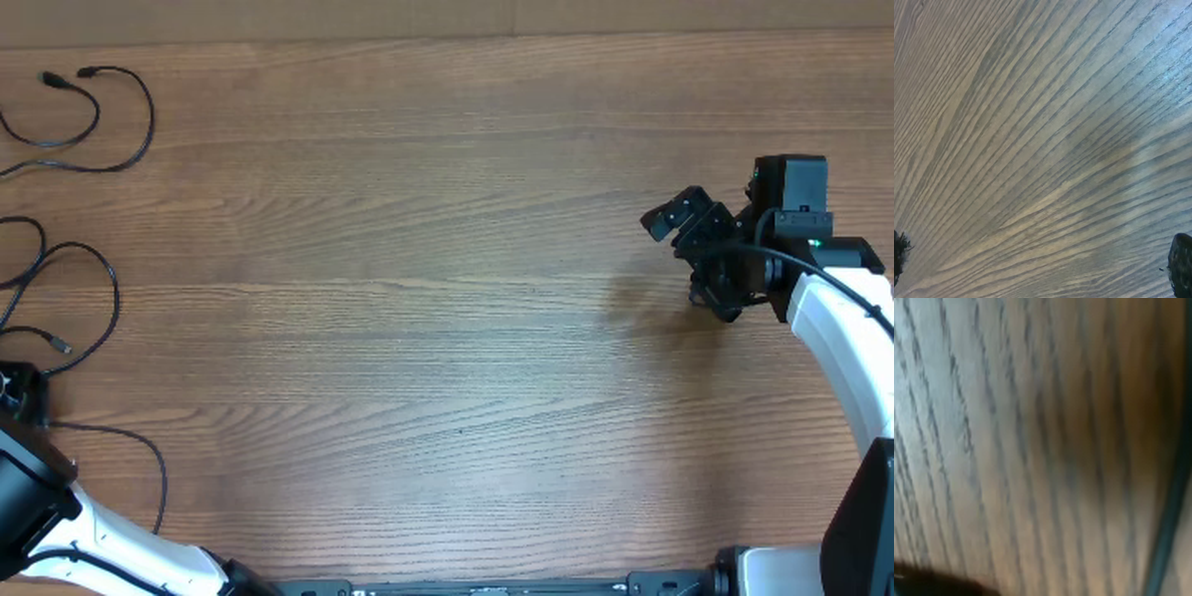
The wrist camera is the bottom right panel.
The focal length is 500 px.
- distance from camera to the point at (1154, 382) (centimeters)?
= 11
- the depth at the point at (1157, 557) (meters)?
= 0.13
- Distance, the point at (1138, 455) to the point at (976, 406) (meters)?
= 0.04
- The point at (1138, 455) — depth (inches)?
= 5
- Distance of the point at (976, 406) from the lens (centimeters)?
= 12
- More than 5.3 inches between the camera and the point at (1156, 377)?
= no
